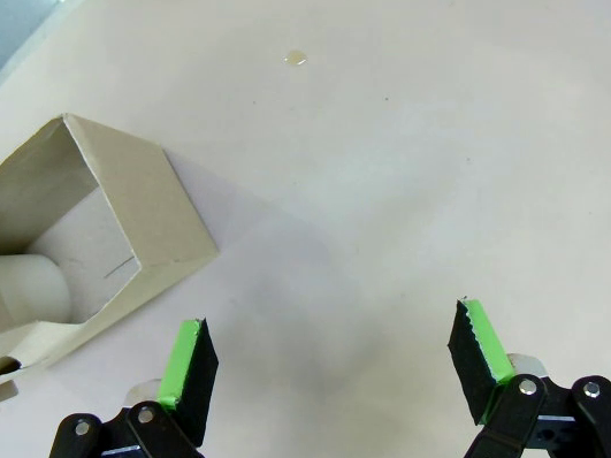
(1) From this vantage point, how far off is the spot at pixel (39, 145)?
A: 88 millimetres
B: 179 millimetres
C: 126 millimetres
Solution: B: 179 millimetres
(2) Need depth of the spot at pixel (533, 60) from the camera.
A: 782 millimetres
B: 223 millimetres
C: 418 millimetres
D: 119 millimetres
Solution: B: 223 millimetres
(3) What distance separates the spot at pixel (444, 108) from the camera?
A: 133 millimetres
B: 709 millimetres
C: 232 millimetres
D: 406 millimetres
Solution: C: 232 millimetres
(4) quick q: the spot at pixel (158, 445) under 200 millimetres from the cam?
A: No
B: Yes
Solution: B: Yes
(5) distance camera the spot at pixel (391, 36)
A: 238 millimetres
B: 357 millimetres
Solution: A: 238 millimetres
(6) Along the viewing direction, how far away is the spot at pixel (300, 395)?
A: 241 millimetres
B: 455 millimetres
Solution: A: 241 millimetres
